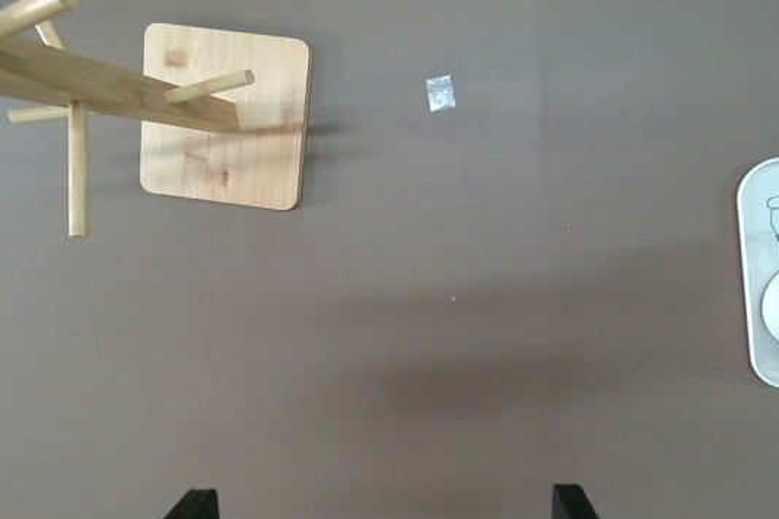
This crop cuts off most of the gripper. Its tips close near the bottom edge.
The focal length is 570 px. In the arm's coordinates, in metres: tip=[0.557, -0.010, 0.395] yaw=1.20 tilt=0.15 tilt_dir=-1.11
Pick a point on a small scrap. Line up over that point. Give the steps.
Small scrap: pixel (441, 94)
Spot straight below the gripper: (456, 267)
Error right in the image ≈ -0.013 m
Error up in the image ≈ 0.163 m
Image right, in the arm's axes = (cos(yaw), sin(yaw)) = (cos(1.20), sin(1.20)) = (0.362, 0.932)
Image up, in the arm's axes = (-sin(yaw), cos(yaw)) = (-0.932, 0.362)
Move = error right * image right + error up * image up = -0.013 * (0.362, 0.932) + 0.163 * (-0.932, 0.362) = (-0.157, 0.047) m
Target = tip + move = (0.557, -0.010) + (-0.157, 0.047) = (0.400, 0.037) m
Distance to move = sqrt((-0.157)^2 + 0.047^2) = 0.164 m
Lined up before moving (within 0.02 m)? 0.164 >= 0.02, so no
